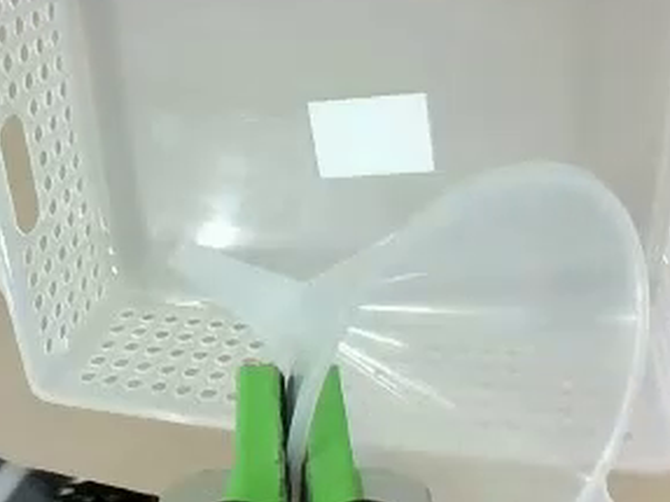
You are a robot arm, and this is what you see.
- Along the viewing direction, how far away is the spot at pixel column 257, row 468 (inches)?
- approximately 4.7 in
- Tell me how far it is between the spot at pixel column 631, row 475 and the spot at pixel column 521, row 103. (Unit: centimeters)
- approximately 21.6 cm
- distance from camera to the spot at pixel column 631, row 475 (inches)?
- approximately 16.7 in
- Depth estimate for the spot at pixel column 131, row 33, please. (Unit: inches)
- approximately 13.9 in
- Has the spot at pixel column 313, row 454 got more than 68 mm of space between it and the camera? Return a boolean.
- true
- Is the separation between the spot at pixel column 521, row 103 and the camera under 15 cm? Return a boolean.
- false
